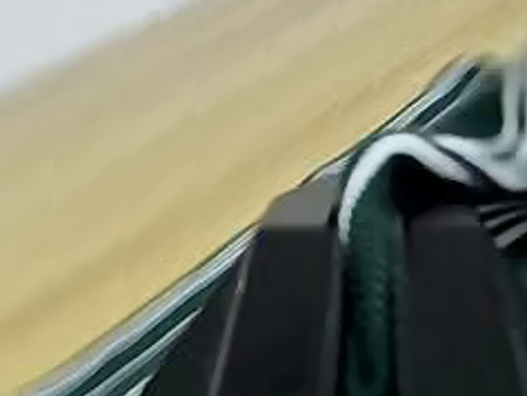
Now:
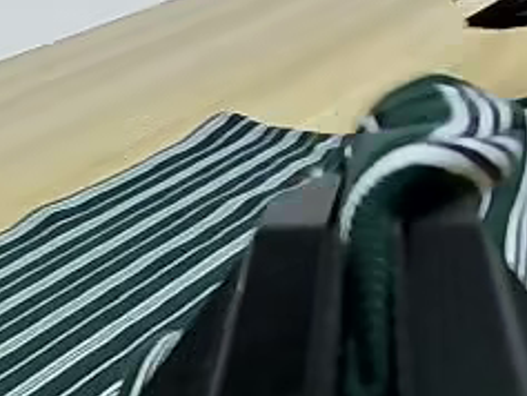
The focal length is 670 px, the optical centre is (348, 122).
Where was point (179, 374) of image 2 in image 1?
on the gripper
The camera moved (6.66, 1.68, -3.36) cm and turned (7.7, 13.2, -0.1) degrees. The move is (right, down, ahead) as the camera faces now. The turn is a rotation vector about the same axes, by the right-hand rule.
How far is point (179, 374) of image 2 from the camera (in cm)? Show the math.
Same point in image 1: it moves with the camera, so can't triangulate
Depth ≈ 6.3 cm
